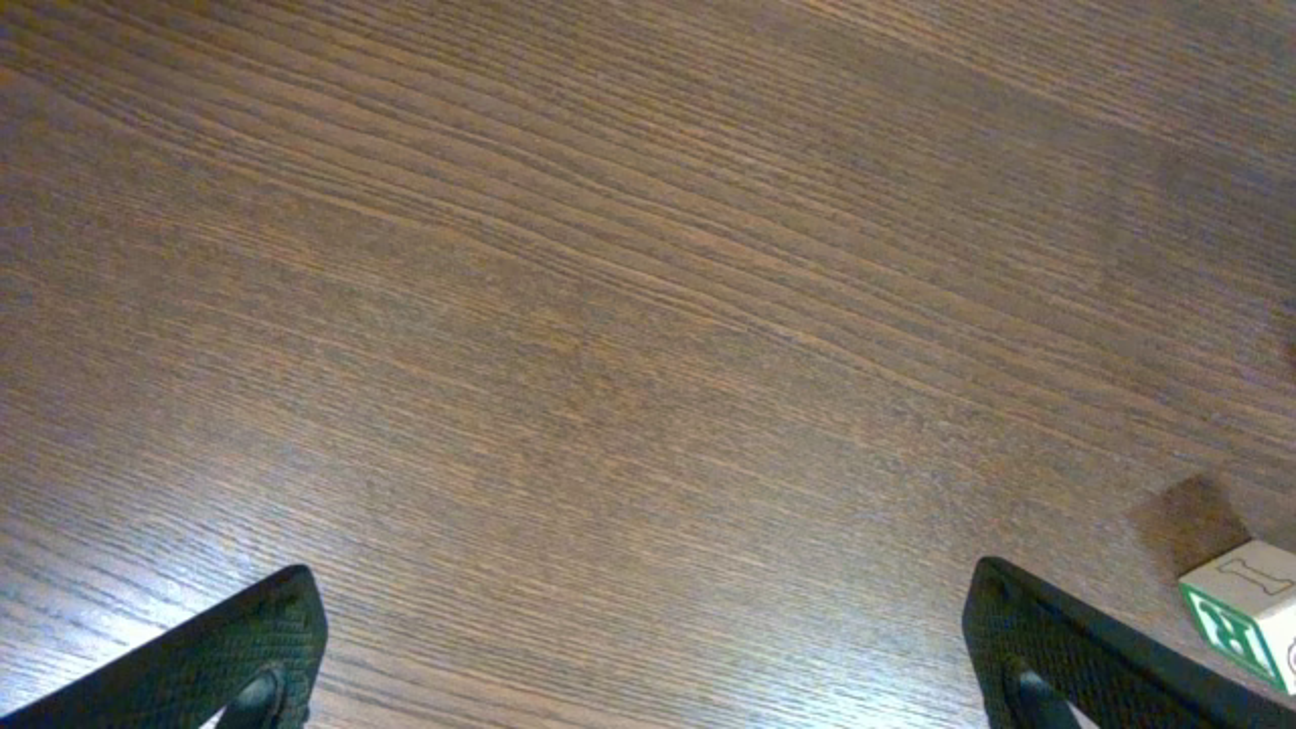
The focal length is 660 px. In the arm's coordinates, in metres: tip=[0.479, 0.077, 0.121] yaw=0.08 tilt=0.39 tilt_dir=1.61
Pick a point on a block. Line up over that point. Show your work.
Block: pixel (1240, 590)
Where the gripper would land: (640, 440)
Gap right in the image: about 0.197 m
Gap up in the image: about -0.045 m
Image right, in the arm's axes = (cos(yaw), sin(yaw)) = (cos(0.08), sin(0.08)) = (0.997, 0.080)
Image up, in the arm's axes = (-sin(yaw), cos(yaw)) = (-0.080, 0.997)
Move = gap right * image right + gap up * image up = 0.197 * (0.997, 0.080) + (-0.045) * (-0.080, 0.997) = (0.200, -0.029) m
Goal = tip + move = (0.479, 0.077) + (0.200, -0.029) = (0.679, 0.048) m
Distance to move = sqrt(0.200^2 + (-0.029)^2) = 0.202 m
Lined up to begin with (within 0.02 m)? 0.202 >= 0.02, so no
